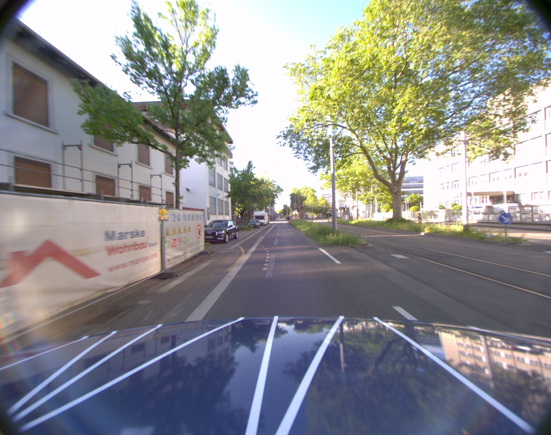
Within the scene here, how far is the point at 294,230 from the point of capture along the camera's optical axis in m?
22.2

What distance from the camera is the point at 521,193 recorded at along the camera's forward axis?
123 ft

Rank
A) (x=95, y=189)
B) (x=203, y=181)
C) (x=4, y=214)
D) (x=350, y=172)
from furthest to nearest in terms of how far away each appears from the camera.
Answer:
(x=350, y=172) → (x=203, y=181) → (x=95, y=189) → (x=4, y=214)

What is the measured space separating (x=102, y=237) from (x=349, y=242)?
918cm

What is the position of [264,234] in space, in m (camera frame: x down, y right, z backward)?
(1.47, -1.16, -18.62)

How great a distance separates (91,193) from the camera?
9.15 metres

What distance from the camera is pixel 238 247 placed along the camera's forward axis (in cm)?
1131

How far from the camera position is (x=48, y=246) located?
2.78m

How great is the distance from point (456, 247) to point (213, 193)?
78.1ft

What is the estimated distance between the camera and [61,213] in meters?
2.95

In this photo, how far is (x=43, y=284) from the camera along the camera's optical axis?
271cm

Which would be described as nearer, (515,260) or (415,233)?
(515,260)

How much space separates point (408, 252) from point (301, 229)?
37.2ft

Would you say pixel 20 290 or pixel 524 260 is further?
pixel 524 260

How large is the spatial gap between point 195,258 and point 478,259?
10439 millimetres

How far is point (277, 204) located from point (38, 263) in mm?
54766

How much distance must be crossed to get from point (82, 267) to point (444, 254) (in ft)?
35.8

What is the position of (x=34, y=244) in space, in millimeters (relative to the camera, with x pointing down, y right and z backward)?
(335, -3291, -2632)

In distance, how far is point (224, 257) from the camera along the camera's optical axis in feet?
28.3

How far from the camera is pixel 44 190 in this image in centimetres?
739

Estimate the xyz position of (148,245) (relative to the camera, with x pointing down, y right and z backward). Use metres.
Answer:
(0.64, -3.18, -4.80)

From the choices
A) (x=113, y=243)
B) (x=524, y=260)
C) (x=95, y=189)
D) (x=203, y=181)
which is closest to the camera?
(x=113, y=243)
